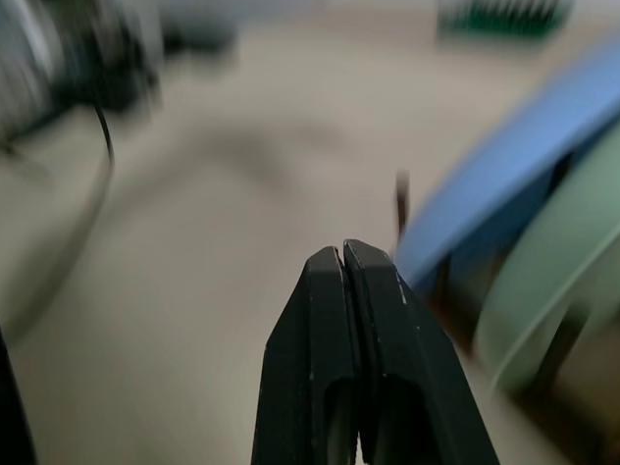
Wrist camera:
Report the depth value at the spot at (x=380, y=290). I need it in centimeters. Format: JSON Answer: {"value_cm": 7.0}
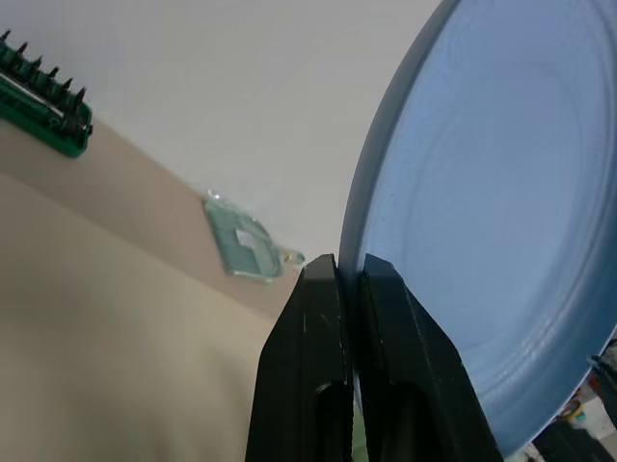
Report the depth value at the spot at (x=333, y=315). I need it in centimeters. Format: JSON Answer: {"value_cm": 7.0}
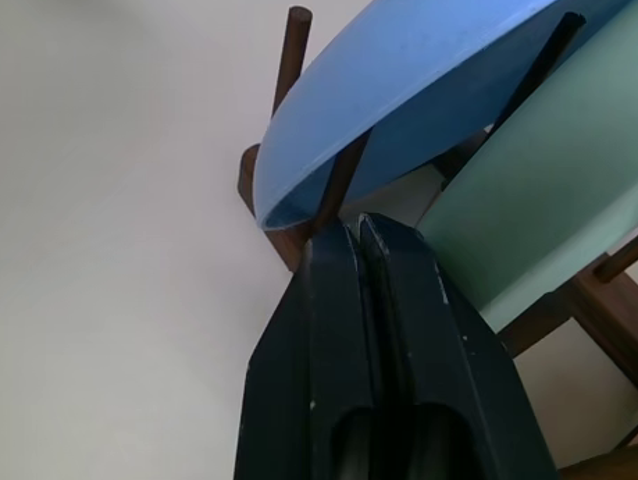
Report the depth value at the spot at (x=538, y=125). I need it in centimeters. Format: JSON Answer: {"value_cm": 7.8}
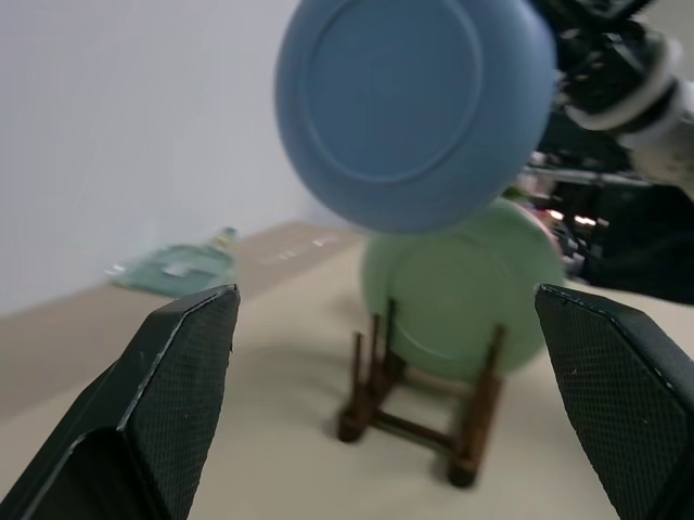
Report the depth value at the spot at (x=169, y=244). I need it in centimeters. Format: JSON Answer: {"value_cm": 70.0}
